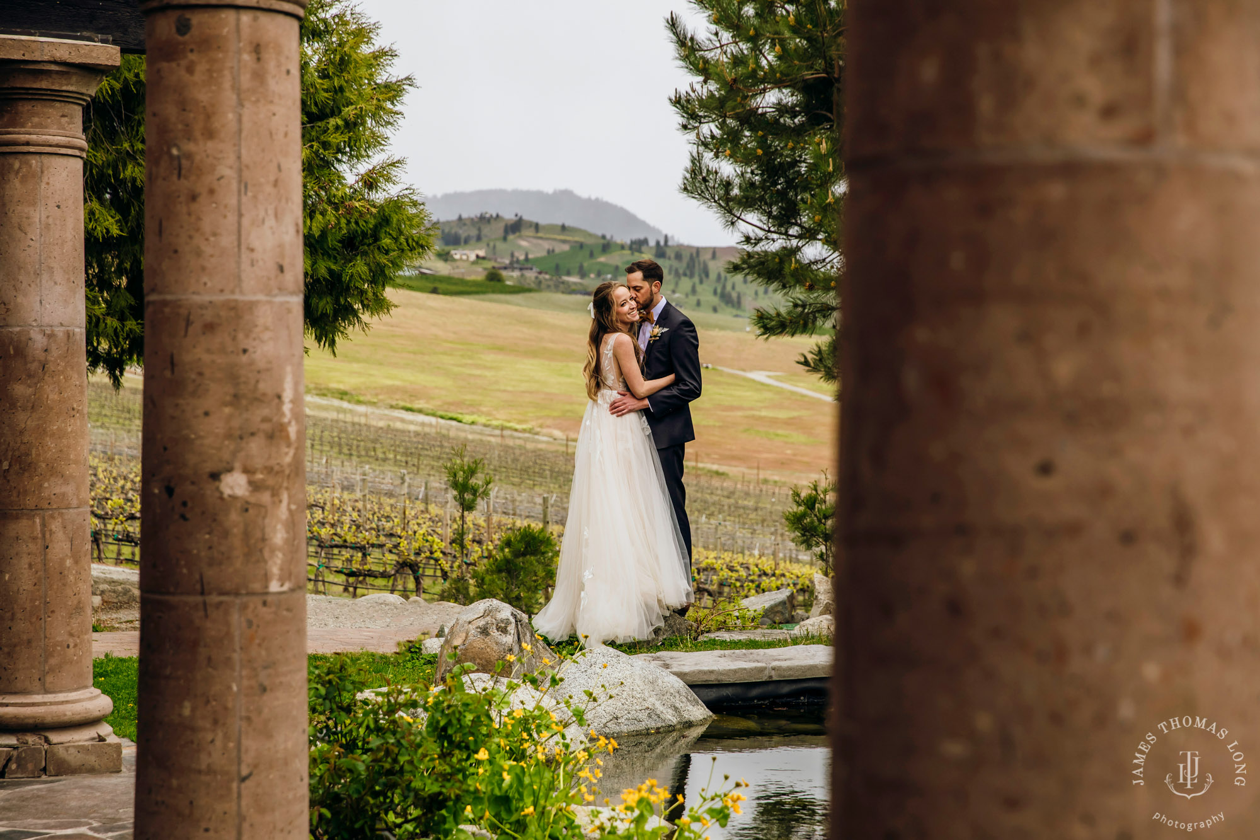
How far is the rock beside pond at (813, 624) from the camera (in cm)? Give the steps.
Edge pixels: (792, 631), (834, 632)
Real size ≈ 35.5 cm
Size in pixels = √((834 - 792)² + (632 - 631)²) = 42 px
Focal length ≈ 1100 px
Depth = focal length × real size / size in pixels = 1100 × 35.5 / 42 = 929.8 cm
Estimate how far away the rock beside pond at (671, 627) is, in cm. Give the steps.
Edge pixels: (650, 638), (693, 628)
Real size ≈ 34.5 cm
Size in pixels = √((693 - 650)² + (638 - 628)²) = 44 px
Depth = focal length × real size / size in pixels = 1100 × 34.5 / 44 = 862.5 cm
